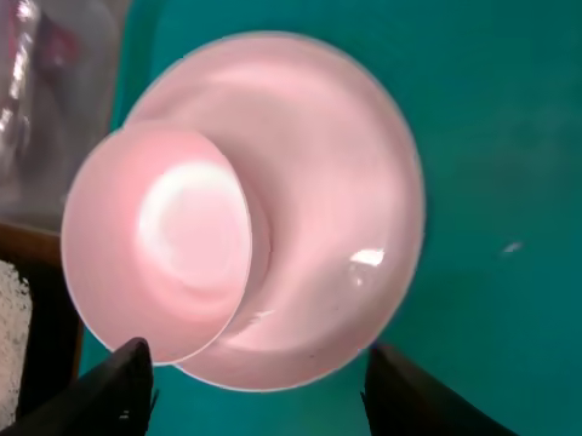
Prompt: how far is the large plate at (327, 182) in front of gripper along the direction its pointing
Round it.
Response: 12 centimeters ahead.

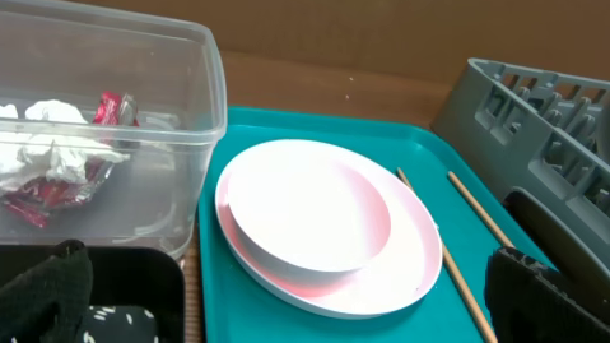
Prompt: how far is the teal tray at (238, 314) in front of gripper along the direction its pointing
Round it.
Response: 11 centimeters ahead.

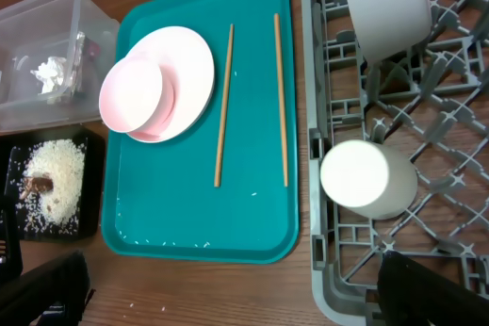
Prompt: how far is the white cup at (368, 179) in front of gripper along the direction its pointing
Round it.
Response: 14 centimeters ahead.

